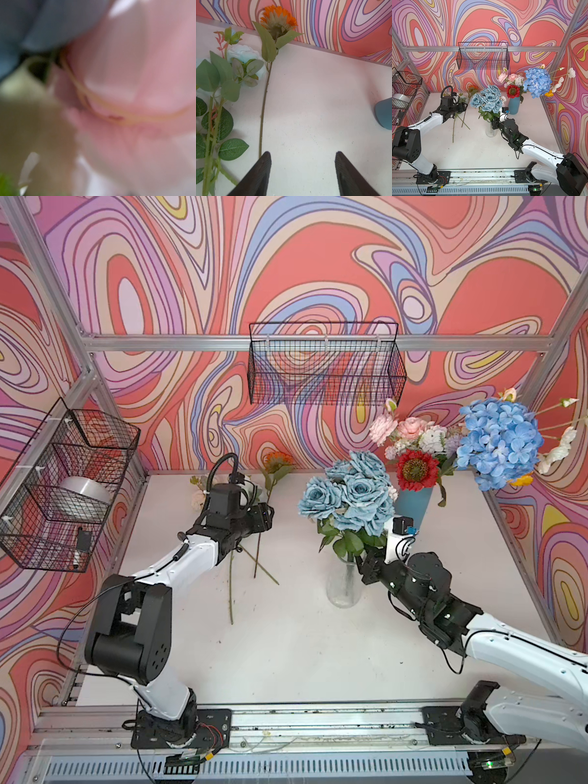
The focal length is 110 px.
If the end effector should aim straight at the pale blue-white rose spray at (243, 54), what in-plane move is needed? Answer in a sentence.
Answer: Move 10.8 centimeters to the left and 6.2 centimeters up to align with the pale blue-white rose spray at (243, 54).
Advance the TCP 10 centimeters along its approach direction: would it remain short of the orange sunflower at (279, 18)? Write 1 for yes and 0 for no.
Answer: 1
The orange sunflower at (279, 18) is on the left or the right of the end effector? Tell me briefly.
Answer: From what I can see, left.
